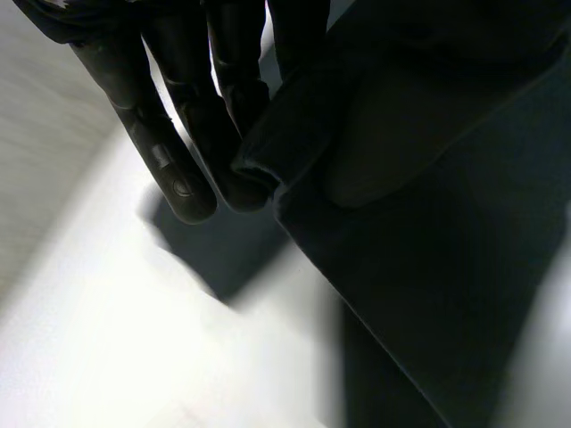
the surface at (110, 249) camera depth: 50.1 centimeters
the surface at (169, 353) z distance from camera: 32.0 centimeters
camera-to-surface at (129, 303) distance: 39.6 centimeters
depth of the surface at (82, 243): 59.2 centimeters
